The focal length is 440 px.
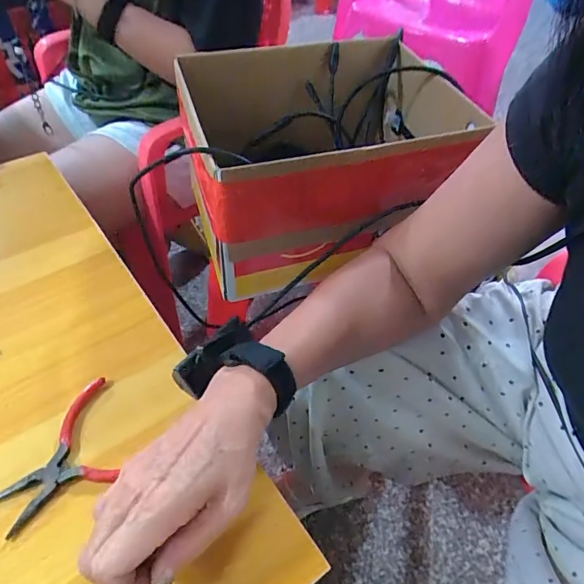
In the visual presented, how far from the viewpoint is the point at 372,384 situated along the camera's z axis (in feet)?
1.461

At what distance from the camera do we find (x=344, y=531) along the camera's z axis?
2.544 feet

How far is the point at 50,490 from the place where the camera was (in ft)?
1.042

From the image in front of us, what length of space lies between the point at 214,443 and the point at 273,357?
0.226 ft

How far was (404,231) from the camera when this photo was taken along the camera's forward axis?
39.2 cm

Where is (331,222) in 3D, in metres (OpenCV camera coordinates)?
(0.041, -0.072, 0.450)

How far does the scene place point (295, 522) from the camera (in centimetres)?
31.7

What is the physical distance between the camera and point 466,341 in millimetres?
450

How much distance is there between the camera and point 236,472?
264mm

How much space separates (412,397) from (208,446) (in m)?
0.263

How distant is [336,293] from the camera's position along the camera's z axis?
366 millimetres

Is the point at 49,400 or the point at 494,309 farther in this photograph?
the point at 494,309

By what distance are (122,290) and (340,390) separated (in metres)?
0.249

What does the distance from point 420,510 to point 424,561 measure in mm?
81

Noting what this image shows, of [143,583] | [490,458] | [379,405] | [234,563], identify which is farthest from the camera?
[490,458]

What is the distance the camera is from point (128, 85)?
0.711 m

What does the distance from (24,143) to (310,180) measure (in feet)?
2.284

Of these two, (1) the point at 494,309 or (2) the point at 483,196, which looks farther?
(1) the point at 494,309

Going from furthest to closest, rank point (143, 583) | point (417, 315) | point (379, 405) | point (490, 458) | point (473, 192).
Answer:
point (490, 458)
point (379, 405)
point (417, 315)
point (473, 192)
point (143, 583)

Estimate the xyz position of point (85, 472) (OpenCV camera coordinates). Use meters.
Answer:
(-0.154, 0.134, 0.326)

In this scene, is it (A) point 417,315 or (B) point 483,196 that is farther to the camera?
(A) point 417,315

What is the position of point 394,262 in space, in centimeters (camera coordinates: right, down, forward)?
(9.0, -2.6, 38.6)

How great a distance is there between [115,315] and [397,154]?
1.022ft
